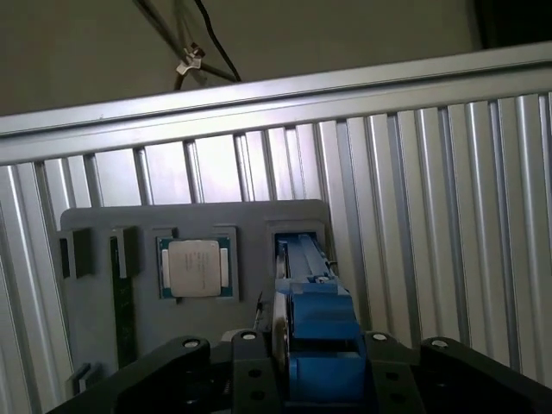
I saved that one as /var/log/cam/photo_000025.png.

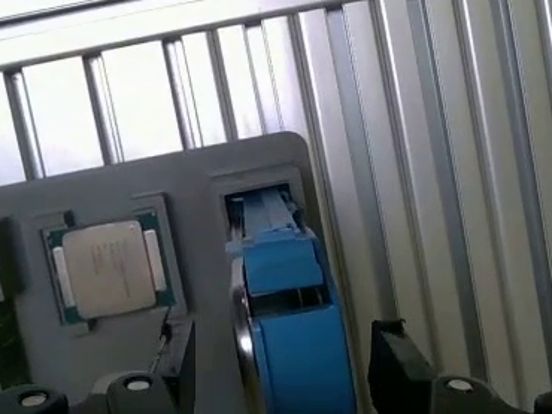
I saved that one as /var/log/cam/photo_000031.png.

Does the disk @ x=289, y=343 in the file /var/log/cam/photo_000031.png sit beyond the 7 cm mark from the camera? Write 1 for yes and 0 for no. 1
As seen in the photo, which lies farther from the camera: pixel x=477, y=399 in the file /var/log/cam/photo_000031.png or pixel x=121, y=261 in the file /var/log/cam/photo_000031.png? pixel x=121, y=261 in the file /var/log/cam/photo_000031.png
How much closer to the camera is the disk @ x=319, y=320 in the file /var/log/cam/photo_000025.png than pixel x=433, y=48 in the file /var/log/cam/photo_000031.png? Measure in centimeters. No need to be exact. 18
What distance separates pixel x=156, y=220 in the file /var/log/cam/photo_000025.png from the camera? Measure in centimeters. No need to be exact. 26
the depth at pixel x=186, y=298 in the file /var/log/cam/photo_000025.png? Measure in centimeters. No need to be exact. 26
